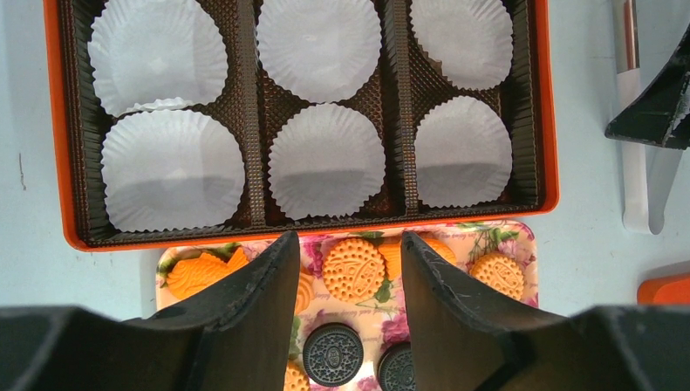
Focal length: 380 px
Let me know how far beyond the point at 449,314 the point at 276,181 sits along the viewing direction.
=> 20.1 centimetres
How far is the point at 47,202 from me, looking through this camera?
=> 26.5 centimetres
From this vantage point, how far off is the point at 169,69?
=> 26.4 centimetres
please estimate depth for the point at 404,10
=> 26.4 centimetres
